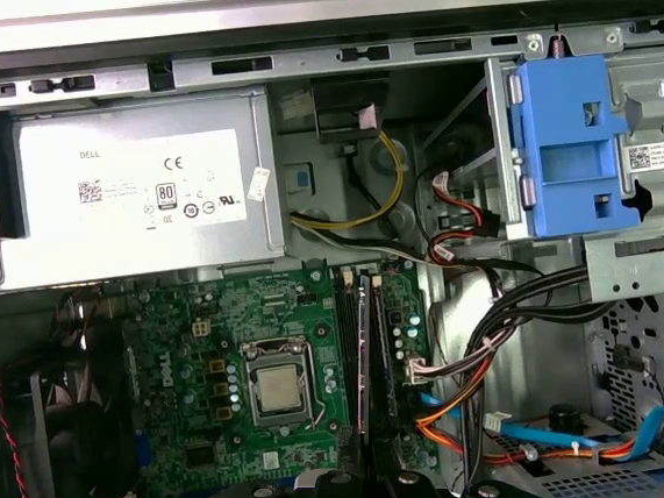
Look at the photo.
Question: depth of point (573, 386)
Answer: Approx. 15.0 inches

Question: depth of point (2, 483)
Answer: Approx. 7.9 inches

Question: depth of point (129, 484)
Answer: Approx. 11.0 inches

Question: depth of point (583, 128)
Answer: Approx. 8.3 inches

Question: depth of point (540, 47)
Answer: Approx. 8.5 inches

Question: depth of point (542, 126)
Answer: Approx. 8.3 inches

